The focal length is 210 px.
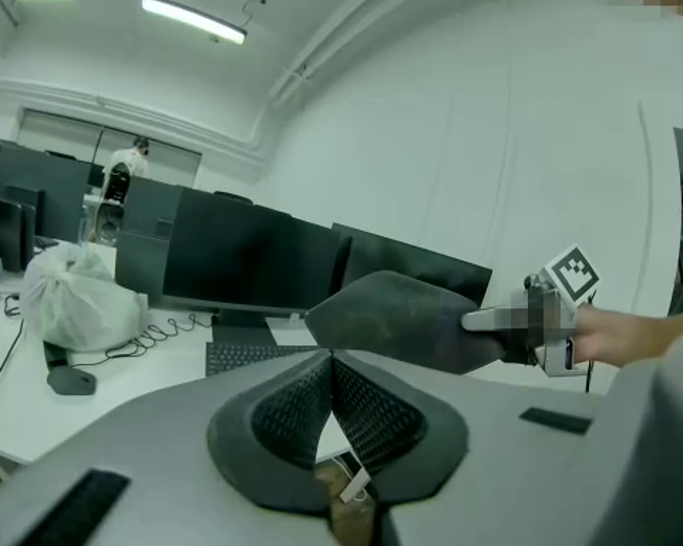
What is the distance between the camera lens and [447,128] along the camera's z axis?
2.675 feet

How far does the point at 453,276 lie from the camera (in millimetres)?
678

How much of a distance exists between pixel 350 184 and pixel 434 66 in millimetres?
916

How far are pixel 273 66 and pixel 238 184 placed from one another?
1872mm

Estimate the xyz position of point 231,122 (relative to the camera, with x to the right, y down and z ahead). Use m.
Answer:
(-1.562, -2.100, 2.369)

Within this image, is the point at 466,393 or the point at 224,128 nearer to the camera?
the point at 466,393

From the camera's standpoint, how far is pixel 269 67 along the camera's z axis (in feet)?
6.743

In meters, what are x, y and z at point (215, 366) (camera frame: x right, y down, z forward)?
(-0.321, 0.250, 0.493)

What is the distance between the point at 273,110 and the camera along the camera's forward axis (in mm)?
2645

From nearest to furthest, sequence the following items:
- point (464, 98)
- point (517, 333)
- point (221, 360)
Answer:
point (517, 333)
point (221, 360)
point (464, 98)

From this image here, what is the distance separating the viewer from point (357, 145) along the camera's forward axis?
1.354 metres

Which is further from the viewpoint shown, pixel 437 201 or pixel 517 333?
pixel 437 201

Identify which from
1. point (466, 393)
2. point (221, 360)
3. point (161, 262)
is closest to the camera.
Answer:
point (466, 393)

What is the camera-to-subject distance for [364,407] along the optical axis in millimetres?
86

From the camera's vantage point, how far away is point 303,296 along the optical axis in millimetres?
758

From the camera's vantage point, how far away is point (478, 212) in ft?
2.325

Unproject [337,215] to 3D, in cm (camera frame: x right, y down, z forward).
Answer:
(-2.3, -39.3, 142.5)

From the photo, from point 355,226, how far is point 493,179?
2.569 ft

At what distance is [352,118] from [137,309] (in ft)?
5.938

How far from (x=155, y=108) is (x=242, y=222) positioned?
10.006ft

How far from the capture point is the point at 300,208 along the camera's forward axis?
6.269ft

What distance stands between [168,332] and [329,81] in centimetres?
284.5

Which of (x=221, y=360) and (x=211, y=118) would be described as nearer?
(x=221, y=360)
